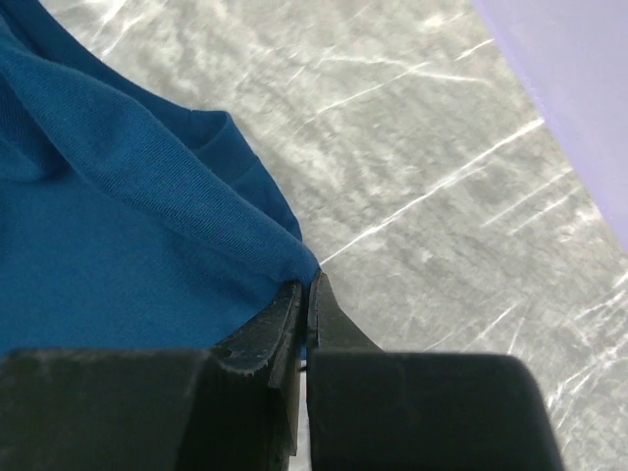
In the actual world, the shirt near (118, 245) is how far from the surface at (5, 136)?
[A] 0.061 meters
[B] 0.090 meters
A
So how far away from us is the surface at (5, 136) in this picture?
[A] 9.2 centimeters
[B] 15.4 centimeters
B
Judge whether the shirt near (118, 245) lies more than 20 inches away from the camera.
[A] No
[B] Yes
A
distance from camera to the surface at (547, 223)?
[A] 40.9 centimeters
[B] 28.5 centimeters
B
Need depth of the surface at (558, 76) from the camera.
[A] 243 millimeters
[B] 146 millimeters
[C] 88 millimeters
A
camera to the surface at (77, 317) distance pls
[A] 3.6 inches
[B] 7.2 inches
B
